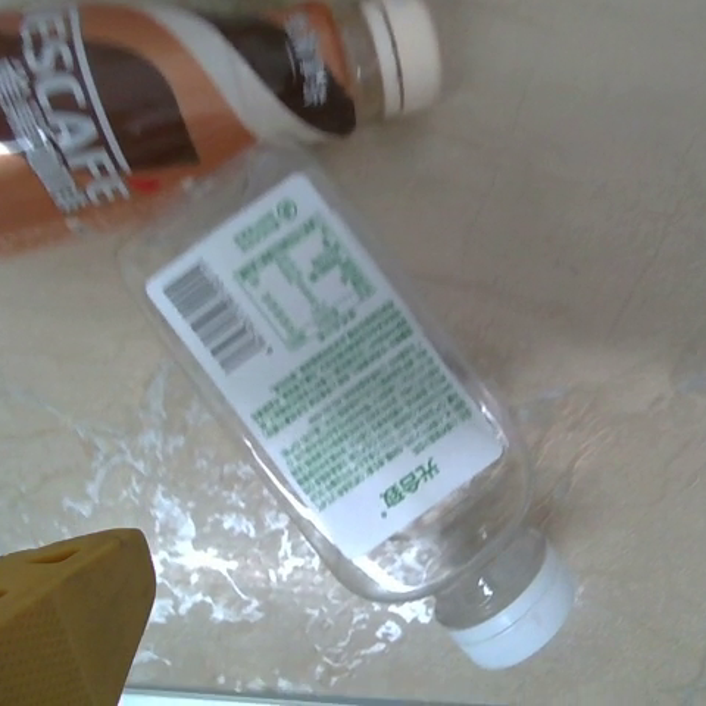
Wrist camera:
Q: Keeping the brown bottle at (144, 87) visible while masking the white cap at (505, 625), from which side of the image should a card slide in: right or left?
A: Right.
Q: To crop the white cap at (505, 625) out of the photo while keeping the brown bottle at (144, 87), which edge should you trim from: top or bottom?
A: Bottom.
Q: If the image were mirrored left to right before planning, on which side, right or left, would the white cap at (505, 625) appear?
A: Left.
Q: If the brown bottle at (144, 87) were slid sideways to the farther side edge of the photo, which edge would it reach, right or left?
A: Right.
